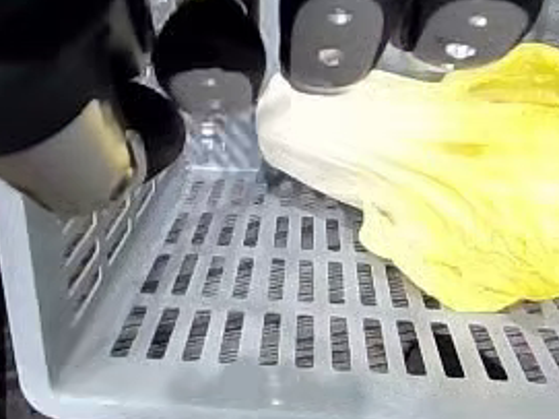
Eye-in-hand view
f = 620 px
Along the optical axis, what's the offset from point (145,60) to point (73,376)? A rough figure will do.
Approximately 16 centimetres.
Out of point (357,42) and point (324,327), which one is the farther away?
Point (324,327).
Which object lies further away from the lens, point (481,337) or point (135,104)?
Point (481,337).
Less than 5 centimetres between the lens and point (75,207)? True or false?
False.
